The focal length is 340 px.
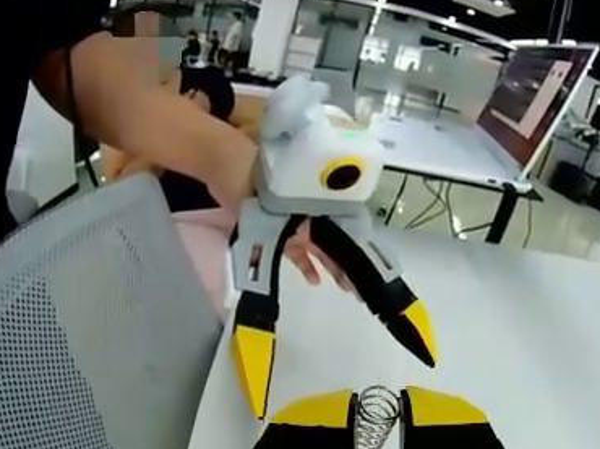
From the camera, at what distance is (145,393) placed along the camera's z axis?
225 mm

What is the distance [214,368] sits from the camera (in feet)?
0.960

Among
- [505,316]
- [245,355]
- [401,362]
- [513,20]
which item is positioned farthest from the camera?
[513,20]

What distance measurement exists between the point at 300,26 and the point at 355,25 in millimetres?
868

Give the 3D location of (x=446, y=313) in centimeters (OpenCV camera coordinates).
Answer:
(18.2, 11.3, 39.3)

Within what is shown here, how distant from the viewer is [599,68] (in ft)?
12.151

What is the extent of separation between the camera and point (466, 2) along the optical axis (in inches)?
157.23

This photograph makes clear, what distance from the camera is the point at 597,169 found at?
3468 mm

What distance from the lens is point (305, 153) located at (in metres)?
0.199

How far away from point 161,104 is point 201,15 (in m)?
5.782

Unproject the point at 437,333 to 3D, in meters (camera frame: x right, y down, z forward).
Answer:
(0.156, 0.127, 0.360)

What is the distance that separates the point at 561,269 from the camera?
52.5 centimetres

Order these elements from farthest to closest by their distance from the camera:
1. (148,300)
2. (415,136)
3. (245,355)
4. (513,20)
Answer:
(513,20), (415,136), (148,300), (245,355)

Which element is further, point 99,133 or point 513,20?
point 513,20

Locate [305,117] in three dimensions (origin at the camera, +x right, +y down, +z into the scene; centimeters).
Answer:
(0.2, -6.5, 20.3)

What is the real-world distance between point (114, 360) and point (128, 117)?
19.9 centimetres

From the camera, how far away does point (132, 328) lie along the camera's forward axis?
9.21 inches

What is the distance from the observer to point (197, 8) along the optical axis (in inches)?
184.92

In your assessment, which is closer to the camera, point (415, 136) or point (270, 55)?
point (415, 136)

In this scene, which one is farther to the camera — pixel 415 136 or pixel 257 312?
pixel 415 136

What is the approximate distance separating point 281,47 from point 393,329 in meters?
5.351

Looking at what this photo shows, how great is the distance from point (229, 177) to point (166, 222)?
0.078 metres

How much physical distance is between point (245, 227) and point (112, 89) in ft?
0.636
